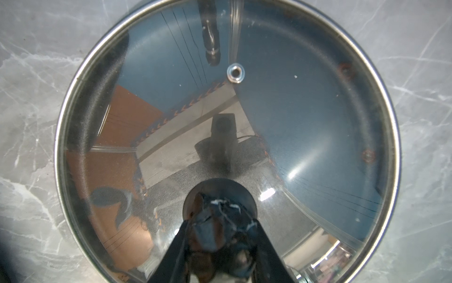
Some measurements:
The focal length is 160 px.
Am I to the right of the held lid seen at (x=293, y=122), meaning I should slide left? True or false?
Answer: False
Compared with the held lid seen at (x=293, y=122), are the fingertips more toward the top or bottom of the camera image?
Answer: Bottom
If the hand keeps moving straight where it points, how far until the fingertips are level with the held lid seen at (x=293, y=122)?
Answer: 5.1 centimeters
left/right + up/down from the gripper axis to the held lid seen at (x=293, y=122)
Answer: Right 5.4 centimeters, then up 4.4 centimeters
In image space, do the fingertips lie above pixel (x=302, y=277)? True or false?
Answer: True
